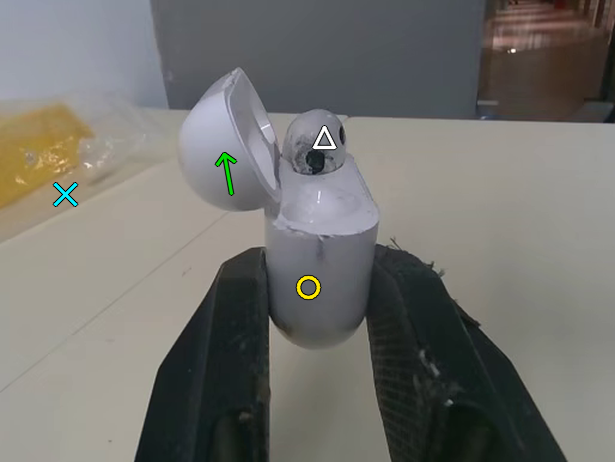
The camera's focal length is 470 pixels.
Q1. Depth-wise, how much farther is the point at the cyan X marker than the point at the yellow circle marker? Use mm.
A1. 380

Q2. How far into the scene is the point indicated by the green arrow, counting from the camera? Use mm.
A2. 73

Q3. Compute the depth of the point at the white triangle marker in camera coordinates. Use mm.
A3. 79

